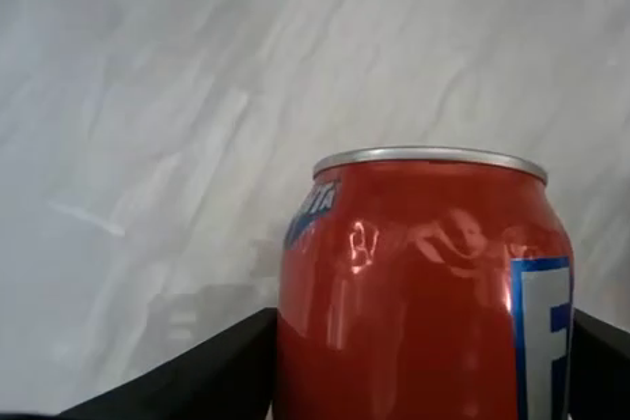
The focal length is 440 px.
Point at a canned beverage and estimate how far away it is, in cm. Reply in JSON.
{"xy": [422, 369], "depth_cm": 7.1}
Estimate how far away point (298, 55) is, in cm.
12.5
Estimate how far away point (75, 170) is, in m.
0.117
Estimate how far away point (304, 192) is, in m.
0.125
